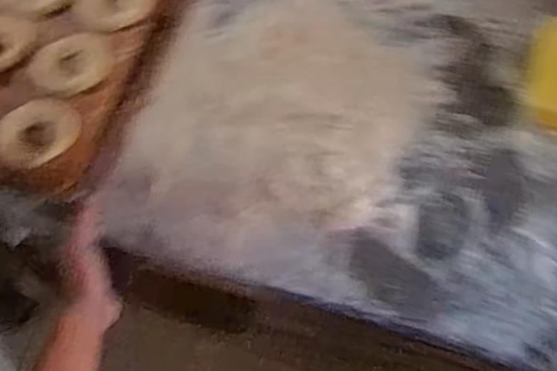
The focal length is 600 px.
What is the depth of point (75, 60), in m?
0.706
